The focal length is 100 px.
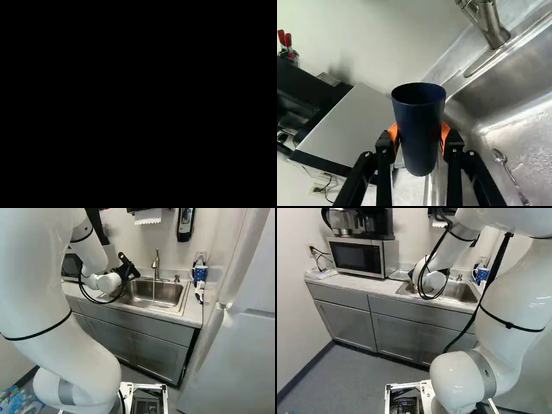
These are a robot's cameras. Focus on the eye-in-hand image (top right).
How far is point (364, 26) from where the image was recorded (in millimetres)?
400

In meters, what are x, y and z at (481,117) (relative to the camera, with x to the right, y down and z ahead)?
(0.249, 0.039, 0.404)

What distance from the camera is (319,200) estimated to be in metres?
0.63

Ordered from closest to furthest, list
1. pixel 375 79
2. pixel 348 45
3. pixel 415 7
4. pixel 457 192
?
1. pixel 457 192
2. pixel 415 7
3. pixel 348 45
4. pixel 375 79

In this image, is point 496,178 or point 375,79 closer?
point 496,178

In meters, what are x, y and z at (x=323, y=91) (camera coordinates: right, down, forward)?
(-0.384, -0.062, 0.411)

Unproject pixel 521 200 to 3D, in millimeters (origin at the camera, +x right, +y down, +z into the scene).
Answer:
(262, 239, 245)

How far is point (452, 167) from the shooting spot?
104 mm

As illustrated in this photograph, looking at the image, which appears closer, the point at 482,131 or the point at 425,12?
the point at 425,12

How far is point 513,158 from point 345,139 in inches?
21.30

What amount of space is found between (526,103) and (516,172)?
0.22 m

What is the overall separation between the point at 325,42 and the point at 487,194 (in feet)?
2.36

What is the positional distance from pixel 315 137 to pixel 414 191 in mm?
332

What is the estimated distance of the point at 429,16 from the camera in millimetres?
352

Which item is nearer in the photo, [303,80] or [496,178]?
[496,178]

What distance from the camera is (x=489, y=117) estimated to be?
394mm

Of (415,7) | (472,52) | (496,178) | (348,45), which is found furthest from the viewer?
(348,45)

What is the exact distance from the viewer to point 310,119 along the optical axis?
0.34m

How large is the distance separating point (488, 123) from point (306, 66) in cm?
97.5

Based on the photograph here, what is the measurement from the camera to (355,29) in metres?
0.41

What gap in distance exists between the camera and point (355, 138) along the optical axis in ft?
1.20

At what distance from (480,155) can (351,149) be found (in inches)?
17.54

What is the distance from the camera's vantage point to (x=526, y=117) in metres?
0.33
